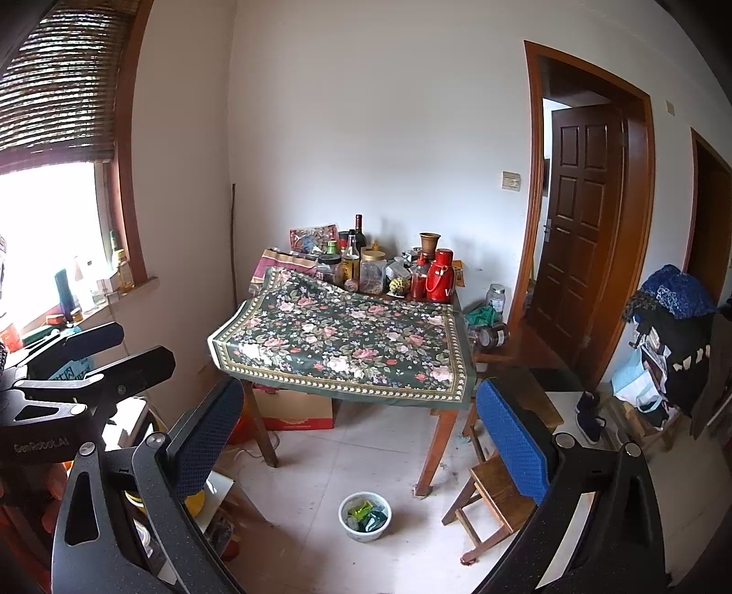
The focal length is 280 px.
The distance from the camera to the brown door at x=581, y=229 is 147.8 cm.
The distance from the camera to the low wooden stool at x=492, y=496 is 56.2 cm.
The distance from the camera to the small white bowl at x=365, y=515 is 80.2 cm.
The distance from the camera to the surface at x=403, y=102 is 101.6 cm.
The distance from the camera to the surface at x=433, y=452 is 81.3 cm.
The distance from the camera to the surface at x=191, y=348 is 119.9 cm.
